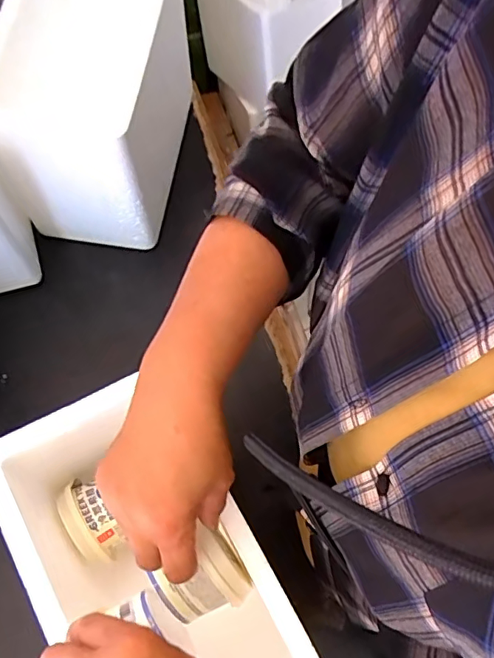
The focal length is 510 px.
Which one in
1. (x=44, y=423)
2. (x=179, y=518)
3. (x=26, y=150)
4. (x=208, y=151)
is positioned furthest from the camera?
(x=208, y=151)

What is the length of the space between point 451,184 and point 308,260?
151mm

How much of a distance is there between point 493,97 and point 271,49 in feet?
1.957

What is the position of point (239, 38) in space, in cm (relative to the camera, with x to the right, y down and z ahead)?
(-0.9, -42.8, 90.0)

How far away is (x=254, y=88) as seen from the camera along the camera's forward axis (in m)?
0.887

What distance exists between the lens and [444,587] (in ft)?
0.675

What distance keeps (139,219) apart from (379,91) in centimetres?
39.1

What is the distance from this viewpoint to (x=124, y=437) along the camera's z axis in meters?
0.329

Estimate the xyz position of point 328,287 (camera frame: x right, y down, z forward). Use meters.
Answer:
(0.063, -0.026, 0.399)

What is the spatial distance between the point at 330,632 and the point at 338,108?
467mm

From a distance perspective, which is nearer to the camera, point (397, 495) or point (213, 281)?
point (397, 495)

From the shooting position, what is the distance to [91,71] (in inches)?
25.23

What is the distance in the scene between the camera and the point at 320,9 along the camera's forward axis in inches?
30.47

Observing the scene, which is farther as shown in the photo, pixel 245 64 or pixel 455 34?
pixel 245 64

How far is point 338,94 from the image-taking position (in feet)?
1.106

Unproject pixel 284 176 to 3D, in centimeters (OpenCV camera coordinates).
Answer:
(2.6, -9.4, 36.6)

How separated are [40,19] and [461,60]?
1.605ft

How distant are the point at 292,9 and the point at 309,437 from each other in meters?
0.633

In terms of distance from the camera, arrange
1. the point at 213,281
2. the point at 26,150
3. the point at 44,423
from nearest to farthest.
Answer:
the point at 213,281 < the point at 44,423 < the point at 26,150

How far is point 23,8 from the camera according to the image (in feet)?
1.924

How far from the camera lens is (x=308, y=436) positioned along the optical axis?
0.323m

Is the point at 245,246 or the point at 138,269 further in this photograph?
the point at 138,269

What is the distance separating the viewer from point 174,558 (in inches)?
11.87
